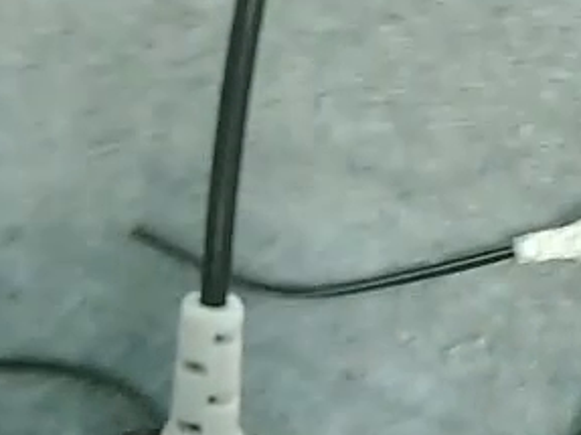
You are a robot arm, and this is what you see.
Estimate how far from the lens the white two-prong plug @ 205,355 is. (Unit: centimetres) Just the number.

11.6

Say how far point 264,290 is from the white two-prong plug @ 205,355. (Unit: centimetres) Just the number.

16.2

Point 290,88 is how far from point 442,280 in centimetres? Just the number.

9.1

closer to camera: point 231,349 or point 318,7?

point 231,349

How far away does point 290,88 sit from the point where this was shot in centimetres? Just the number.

31.9

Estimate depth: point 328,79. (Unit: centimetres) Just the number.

31.9

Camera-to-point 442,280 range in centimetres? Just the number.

27.1

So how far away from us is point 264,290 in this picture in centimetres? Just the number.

27.8

